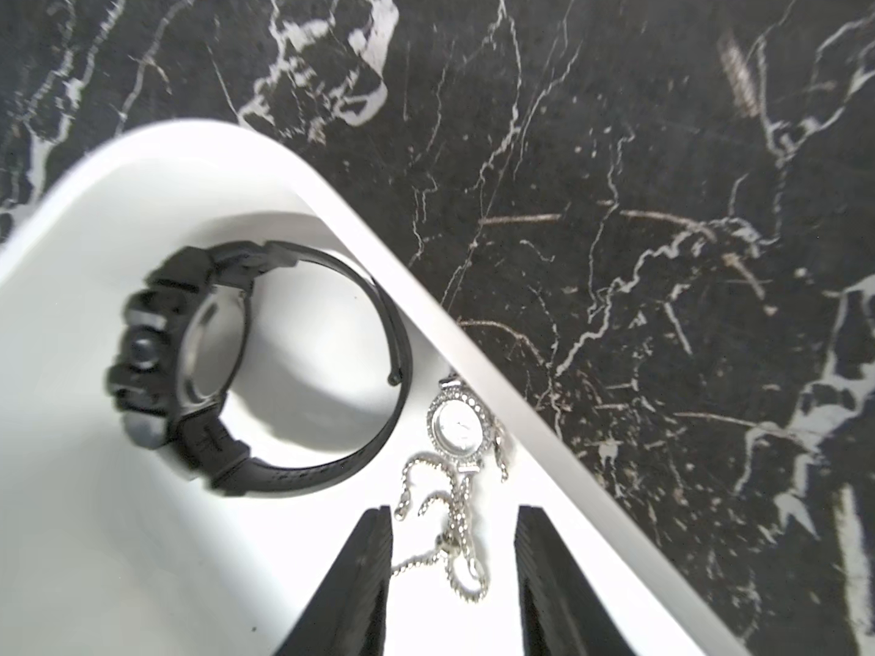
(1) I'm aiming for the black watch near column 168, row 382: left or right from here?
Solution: left
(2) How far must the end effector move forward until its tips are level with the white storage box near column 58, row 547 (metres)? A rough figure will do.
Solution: ~0.03 metres
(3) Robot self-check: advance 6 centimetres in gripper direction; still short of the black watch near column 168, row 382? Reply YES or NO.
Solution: NO
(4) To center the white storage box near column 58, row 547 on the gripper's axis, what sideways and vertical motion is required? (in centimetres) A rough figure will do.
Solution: left by 14 centimetres / down by 5 centimetres
